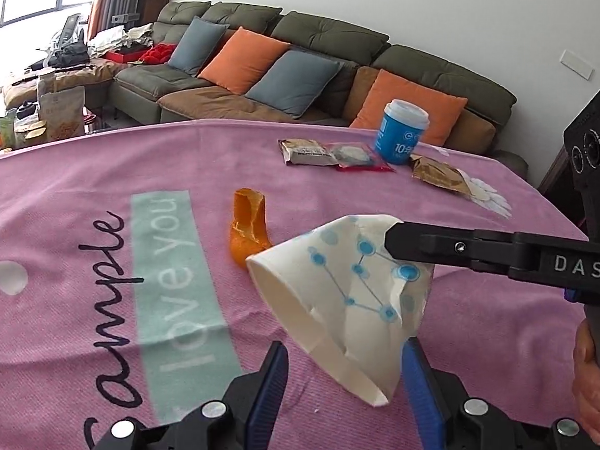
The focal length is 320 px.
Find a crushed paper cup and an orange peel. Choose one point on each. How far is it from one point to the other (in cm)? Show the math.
Crushed paper cup: at (347, 289), depth: about 14.3 cm
Orange peel: at (249, 232), depth: about 19.0 cm
Offset in the image plane: about 6.8 cm
Depth offset = 19.0 - 14.3 = 4.7 cm
Straight-line distance = sqrt(offset in the image plane^2 + depth offset^2) = sqrt(6.8^2 + 4.7^2) = 8.3 cm
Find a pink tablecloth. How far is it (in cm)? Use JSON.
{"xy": [82, 336], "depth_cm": 11.9}
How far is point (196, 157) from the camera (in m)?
0.27
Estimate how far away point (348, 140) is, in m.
0.39
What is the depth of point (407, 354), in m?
0.11
